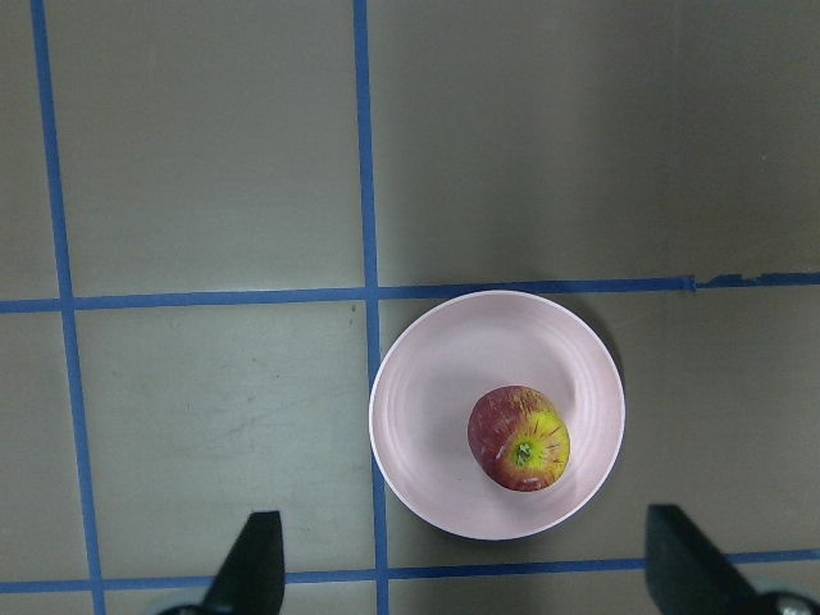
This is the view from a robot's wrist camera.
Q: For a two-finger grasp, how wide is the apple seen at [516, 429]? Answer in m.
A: 0.066
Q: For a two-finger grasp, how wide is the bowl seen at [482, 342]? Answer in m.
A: 0.198
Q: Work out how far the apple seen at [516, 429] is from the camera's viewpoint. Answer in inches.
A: 16.2
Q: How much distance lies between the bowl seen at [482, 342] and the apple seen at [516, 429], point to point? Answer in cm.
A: 8.3
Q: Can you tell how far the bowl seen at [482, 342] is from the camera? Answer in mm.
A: 469
